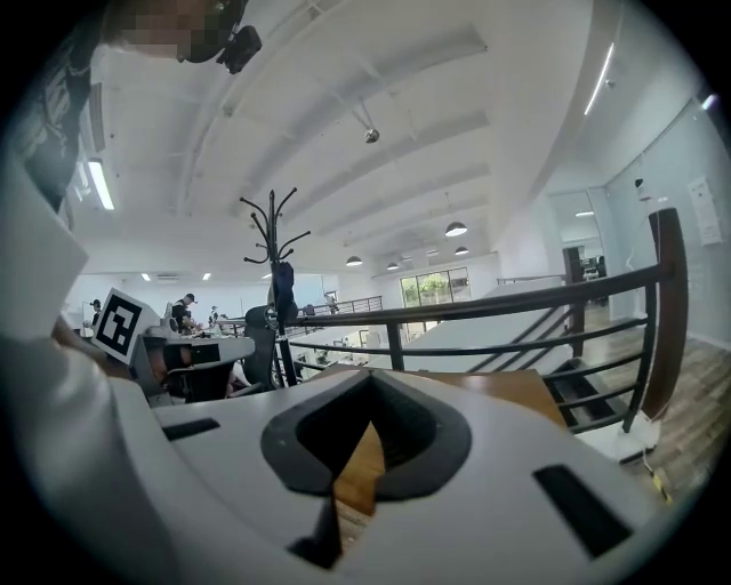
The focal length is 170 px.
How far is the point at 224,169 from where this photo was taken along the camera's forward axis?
93.84 inches

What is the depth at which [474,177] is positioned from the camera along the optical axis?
3.495 metres

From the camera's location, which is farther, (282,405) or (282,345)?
(282,345)

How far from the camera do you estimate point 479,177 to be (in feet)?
11.377

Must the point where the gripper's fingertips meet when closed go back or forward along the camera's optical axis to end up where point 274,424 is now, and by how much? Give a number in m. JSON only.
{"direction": "back", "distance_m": 0.057}

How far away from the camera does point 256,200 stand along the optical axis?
3539 millimetres

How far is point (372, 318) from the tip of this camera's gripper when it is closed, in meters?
0.898

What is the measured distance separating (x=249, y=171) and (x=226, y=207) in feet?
4.462

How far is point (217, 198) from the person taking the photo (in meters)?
2.985

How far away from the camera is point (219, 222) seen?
3692 millimetres

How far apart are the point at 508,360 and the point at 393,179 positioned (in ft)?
14.146

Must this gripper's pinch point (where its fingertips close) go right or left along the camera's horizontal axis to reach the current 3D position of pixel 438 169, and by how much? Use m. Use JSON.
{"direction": "right", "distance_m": 1.690}

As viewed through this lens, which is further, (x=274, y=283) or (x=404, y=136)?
(x=404, y=136)

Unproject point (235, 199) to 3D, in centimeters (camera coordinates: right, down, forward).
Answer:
(-311.5, -212.2, 323.6)

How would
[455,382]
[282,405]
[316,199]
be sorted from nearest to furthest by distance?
[282,405]
[455,382]
[316,199]

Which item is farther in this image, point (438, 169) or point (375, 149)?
point (438, 169)

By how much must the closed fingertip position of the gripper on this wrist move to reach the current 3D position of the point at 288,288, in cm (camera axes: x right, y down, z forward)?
(-36.0, -5.4, 65.6)

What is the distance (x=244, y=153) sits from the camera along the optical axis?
2.243 meters

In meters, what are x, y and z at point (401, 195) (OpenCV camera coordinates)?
(0.961, -2.597, 4.438)

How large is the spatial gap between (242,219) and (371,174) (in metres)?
3.584

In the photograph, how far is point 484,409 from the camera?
0.177ft

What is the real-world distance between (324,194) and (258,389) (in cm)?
425.3

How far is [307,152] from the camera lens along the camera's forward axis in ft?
8.748

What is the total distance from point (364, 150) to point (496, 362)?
13.594 feet

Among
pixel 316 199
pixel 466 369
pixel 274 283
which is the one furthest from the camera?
pixel 316 199

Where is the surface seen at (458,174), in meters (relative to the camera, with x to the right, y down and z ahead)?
(2.288, -2.866, 3.551)

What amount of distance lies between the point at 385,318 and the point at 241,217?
495.9 cm
